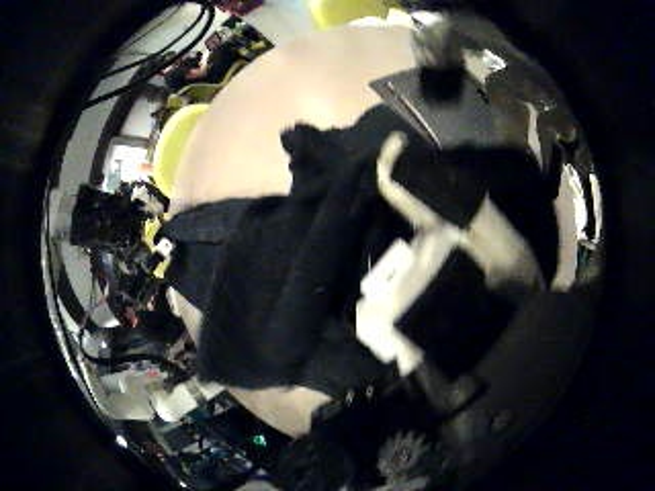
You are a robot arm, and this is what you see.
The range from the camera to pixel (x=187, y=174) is 0.29 m.
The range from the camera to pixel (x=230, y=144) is 0.20 m.
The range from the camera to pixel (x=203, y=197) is 0.24 m.
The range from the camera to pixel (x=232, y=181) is 0.20 m.
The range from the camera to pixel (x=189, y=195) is 0.28 m.
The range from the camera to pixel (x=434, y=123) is 0.09 m.
